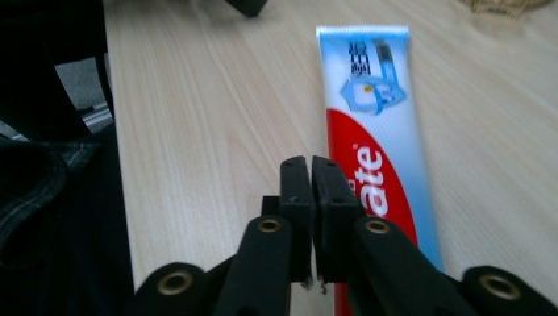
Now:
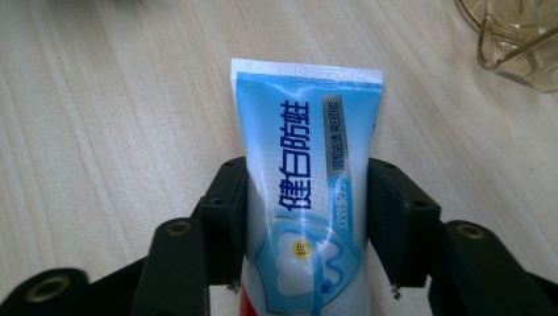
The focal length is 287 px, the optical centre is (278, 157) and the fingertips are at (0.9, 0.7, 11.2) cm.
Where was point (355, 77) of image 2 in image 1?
[391, 30]
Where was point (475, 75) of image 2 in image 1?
[475, 25]
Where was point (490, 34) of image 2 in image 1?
[480, 1]
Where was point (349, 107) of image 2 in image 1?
[389, 39]
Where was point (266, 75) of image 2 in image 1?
[338, 33]
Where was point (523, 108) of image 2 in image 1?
[514, 38]
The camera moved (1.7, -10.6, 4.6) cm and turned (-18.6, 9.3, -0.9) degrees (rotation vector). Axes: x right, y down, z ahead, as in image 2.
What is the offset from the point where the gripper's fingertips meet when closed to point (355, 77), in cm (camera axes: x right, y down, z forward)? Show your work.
Match in image 1: (391, 30)
Lens distortion: small
Without the rotation = (391, 30) rotated by (18.6, -9.3, 0.9) degrees = (362, -91)
Disparity in y = -91 − 77 = -168 px
Pixels from centre = -91 − 157 = -248 px
Depth = (focal length × move down − pixels from centre × move ahead) / disparity = (287 × (-10.6) − (-248) × 4.6) / (-168) = (-3042.2 − (-1140.8)) / (-168) = -1901.4 / (-168) = 11.3 cm
Right of the camera = (x − centre x) × depth / focal length = (355 − 278) × 11.3 / 287 = 3.0 cm
Down from the camera = (y − centre y) × depth / focal length = (77 − 157) × 11.3 / 287 = -3.1 cm
Offset = (right, down, depth) − fingertips = (3.0, -3.1, 11.3) − (0.9, 0.7, 11.2) = (2.1, -3.8, 0.1) cm
Would closing now pinch that exact spot? no
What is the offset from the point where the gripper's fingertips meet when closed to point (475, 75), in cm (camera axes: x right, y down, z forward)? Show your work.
Match in image 1: (475, 25)
Lens distortion: small
Without the rotation = (475, 25) rotated by (18.6, -9.3, 0.9) degrees = (450, -86)
Disparity in y = -86 − 75 = -161 px
Pixels from centre = -86 − 157 = -243 px
Depth = (focal length × move down − pixels from centre × move ahead) / disparity = (287 × (-10.6) − (-243) × 4.6) / (-161) = (-3042.2 − (-1117.8)) / (-161) = -1924.4 / (-161) = 12.0 cm
Right of the camera = (x − centre x) × depth / focal length = (475 − 278) × 12.0 / 287 = 8.2 cm
Down from the camera = (y − centre y) × depth / focal length = (75 − 157) × 12.0 / 287 = -3.4 cm
Offset = (right, down, depth) − fingertips = (8.2, -3.4, 12.0) − (0.9, 0.7, 11.2) = (7.3, -4.1, 0.8) cm
Would closing now pinch that exact spot? no
